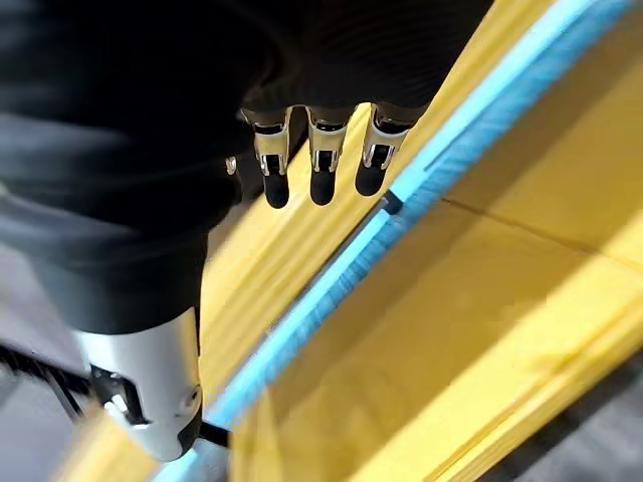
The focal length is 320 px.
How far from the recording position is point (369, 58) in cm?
7.3

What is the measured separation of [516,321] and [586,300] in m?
0.078

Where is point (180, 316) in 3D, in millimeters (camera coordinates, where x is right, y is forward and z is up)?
(-29, 74, -14)

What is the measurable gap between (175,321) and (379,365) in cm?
55.7

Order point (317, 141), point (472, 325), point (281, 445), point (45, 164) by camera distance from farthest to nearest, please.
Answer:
1. point (281, 445)
2. point (472, 325)
3. point (317, 141)
4. point (45, 164)

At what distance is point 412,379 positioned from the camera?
502 mm

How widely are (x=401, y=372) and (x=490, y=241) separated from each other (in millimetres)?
258

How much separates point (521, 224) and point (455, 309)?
0.162 metres

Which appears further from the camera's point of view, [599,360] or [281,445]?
[281,445]

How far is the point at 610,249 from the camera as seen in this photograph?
0.368 m

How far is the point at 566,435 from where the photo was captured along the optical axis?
464mm

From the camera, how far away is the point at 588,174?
17.08 inches

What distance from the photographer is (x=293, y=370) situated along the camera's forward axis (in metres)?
0.808

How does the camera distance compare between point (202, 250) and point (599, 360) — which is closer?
point (202, 250)

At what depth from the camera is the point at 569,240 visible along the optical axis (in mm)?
412

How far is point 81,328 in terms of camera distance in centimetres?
6.6

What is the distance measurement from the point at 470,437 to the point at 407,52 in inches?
17.79

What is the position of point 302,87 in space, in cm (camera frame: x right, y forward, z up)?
(-0.1, 7.8, 4.2)

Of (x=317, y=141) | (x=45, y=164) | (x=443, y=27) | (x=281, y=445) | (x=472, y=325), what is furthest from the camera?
(x=281, y=445)

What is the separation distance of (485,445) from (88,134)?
477 millimetres

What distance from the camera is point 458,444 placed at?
0.397 m

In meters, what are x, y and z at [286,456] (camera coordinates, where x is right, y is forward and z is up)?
(-0.040, 0.661, -0.415)

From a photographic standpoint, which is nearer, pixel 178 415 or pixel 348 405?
pixel 178 415
